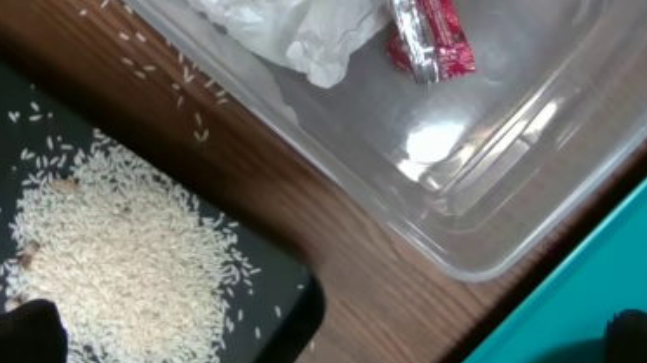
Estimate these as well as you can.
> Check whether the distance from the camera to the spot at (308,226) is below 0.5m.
Yes.
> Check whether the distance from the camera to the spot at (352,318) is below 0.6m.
Yes.
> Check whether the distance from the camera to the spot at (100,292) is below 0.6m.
Yes.
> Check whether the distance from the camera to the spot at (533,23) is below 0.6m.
Yes.
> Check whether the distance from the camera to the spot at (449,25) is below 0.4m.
Yes.
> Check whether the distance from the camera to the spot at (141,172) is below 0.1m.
No.
